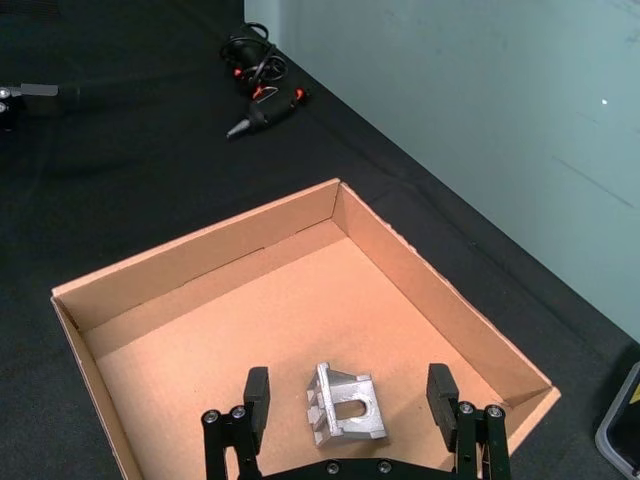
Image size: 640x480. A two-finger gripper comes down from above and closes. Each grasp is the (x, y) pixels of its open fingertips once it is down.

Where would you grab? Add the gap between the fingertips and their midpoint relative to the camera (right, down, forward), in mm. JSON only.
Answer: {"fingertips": [[290, 414], [393, 403]], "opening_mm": 61, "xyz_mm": [14, 96, 223]}

